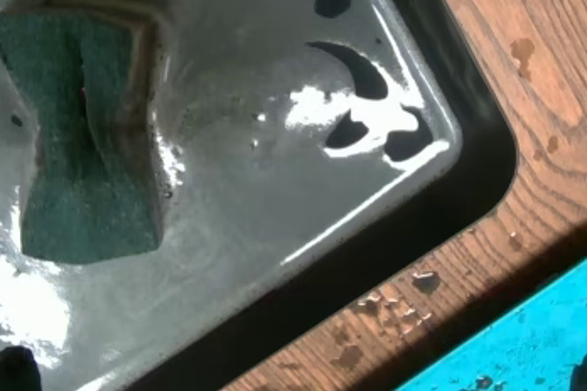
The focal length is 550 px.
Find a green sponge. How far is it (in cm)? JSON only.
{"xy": [73, 49], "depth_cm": 17.8}
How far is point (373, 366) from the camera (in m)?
0.283
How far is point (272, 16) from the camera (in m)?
0.214
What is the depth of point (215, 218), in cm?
23.7
